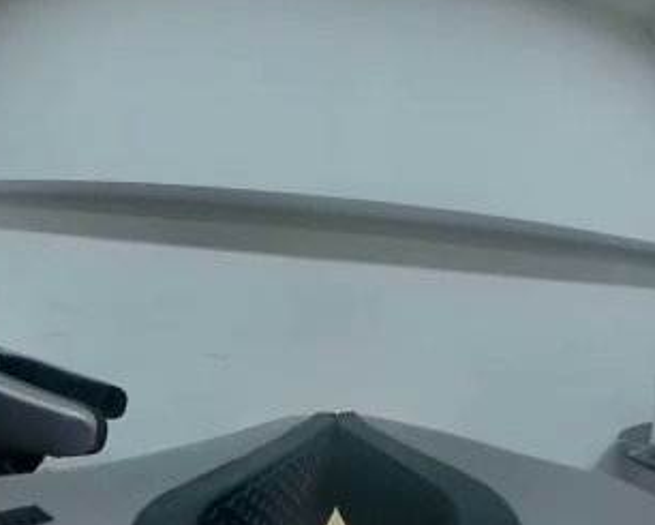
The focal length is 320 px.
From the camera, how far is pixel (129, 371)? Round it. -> 0.93 m
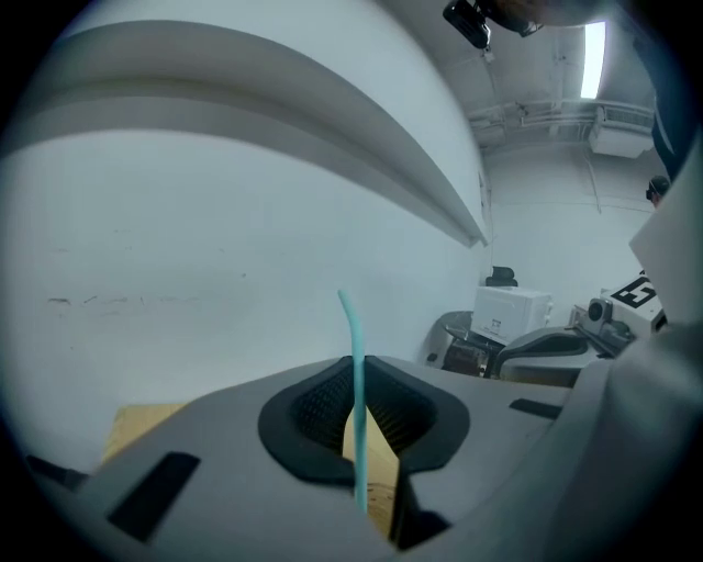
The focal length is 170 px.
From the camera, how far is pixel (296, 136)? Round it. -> 0.33 m
